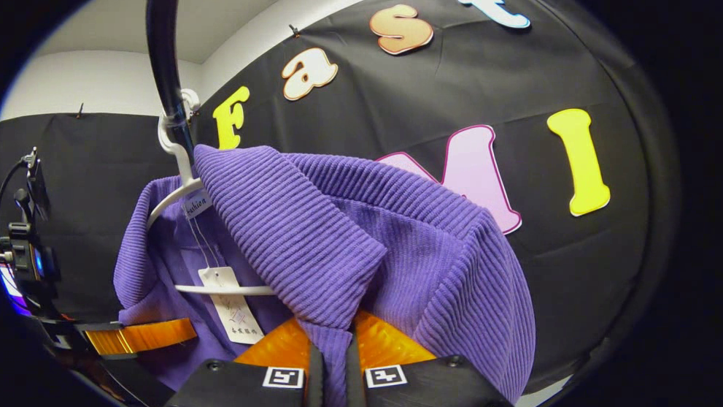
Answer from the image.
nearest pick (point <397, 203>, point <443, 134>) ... point <397, 203>
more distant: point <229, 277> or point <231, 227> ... point <229, 277>
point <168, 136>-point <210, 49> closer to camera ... point <168, 136>
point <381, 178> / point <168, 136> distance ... 6 inches
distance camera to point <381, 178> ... 4 inches
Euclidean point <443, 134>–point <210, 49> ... 91 inches
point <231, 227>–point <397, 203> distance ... 3 inches
